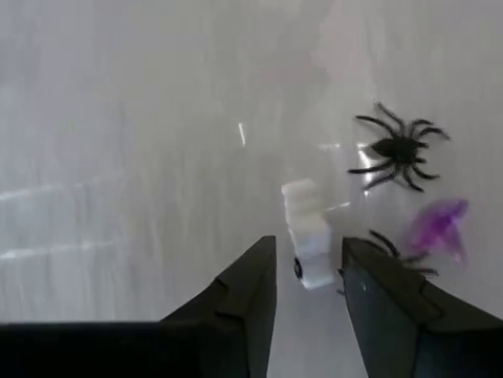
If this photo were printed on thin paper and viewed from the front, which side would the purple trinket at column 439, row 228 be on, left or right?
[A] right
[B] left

A

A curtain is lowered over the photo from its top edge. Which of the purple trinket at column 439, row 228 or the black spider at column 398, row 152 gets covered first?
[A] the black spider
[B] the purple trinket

A

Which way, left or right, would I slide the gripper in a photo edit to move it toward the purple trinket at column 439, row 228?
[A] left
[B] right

B

